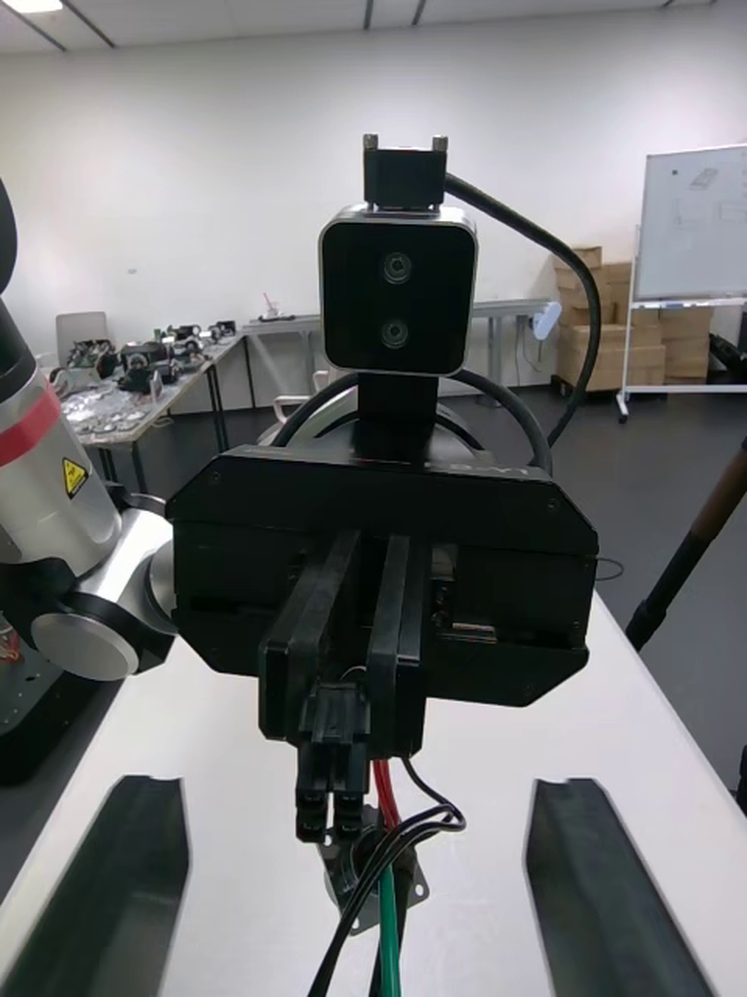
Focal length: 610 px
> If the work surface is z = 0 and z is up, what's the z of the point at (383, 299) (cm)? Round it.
53 centimetres.
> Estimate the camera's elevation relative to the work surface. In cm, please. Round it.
54 centimetres.
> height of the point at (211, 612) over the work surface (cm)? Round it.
44 centimetres.
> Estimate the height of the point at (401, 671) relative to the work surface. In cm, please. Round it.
47 centimetres.
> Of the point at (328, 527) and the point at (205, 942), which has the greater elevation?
The point at (328, 527).
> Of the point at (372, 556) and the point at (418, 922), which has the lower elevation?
The point at (418, 922).
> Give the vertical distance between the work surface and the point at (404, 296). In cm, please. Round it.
53 centimetres.
